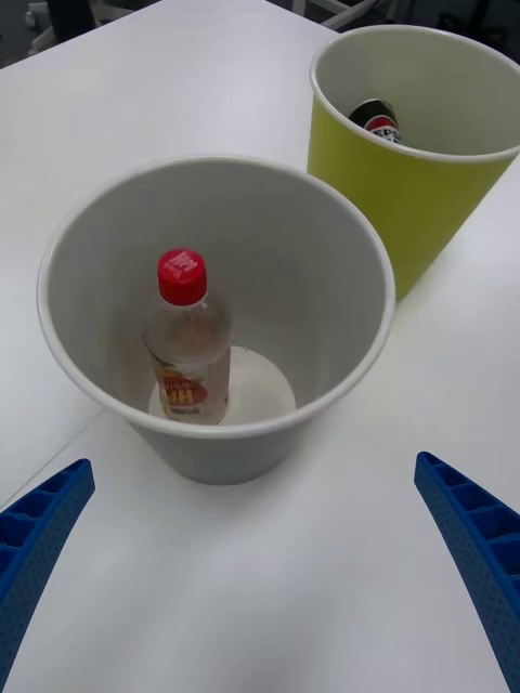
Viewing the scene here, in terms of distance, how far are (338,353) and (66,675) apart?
33.0 cm

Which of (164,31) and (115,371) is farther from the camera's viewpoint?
(164,31)

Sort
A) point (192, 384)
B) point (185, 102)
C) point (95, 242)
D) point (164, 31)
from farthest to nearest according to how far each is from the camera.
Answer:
point (164, 31), point (185, 102), point (192, 384), point (95, 242)

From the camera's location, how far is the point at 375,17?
2250mm

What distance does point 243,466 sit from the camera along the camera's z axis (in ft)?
1.003

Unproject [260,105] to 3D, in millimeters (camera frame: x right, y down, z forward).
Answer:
(3, -410, 712)

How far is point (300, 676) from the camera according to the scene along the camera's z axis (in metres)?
0.340

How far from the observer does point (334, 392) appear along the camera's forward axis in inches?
8.57

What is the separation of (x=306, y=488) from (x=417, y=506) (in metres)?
0.110

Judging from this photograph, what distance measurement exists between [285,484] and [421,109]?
0.417m

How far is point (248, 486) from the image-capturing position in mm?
412

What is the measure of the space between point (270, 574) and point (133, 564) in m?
0.120

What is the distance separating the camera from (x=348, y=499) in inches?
16.18

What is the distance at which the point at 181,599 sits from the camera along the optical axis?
0.362 m

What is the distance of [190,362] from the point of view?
285 mm

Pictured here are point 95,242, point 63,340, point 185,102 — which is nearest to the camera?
point 63,340

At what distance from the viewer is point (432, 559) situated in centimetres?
38.9

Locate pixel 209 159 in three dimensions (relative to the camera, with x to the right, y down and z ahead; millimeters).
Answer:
(-34, -133, 298)

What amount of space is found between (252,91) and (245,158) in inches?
20.96

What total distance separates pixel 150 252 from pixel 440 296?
0.382 meters

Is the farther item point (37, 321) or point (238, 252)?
point (37, 321)

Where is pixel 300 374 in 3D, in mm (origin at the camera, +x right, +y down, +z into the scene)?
(43, 26, 431)

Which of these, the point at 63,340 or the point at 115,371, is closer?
the point at 63,340
